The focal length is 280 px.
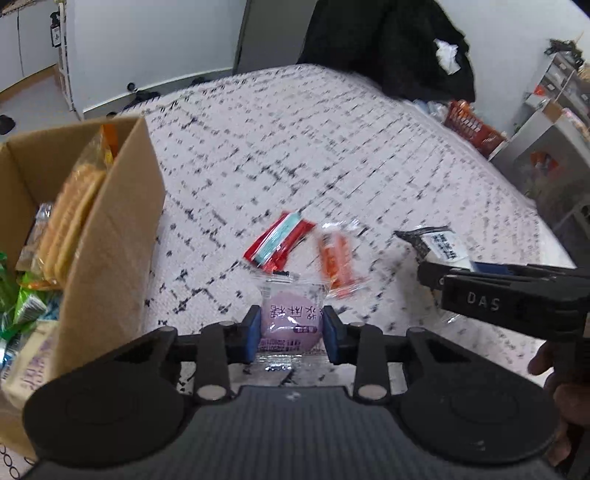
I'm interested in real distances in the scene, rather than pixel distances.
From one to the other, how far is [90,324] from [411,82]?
682 mm

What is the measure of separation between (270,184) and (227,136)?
96 millimetres

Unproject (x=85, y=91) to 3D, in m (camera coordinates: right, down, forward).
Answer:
(-0.921, -0.690, 0.807)

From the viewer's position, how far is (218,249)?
221 millimetres

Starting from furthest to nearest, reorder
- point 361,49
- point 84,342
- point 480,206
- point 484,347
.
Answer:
point 361,49 > point 480,206 > point 484,347 > point 84,342

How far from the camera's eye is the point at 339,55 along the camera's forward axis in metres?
0.493

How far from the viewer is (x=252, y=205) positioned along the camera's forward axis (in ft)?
0.843

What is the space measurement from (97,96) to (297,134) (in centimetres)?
117.9

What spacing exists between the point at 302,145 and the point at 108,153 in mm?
246

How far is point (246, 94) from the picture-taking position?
1.255ft

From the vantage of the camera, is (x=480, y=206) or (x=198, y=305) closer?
(x=198, y=305)

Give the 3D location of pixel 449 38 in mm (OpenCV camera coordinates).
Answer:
(433, -572, 493)

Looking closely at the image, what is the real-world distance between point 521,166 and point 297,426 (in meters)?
0.973

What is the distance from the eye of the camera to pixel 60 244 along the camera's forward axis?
0.109 meters

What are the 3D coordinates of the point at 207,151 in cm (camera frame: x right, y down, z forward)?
(-9.7, -10.9, 28.8)

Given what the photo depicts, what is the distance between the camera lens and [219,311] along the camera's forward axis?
0.614 ft

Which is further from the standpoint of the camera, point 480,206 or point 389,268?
point 480,206

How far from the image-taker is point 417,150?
39.6 cm

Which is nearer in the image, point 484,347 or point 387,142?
point 484,347

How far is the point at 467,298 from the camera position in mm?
130

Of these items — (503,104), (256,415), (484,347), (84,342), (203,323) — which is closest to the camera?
(256,415)

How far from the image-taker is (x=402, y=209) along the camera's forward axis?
0.297 meters

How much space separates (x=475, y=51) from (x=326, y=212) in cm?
92.6
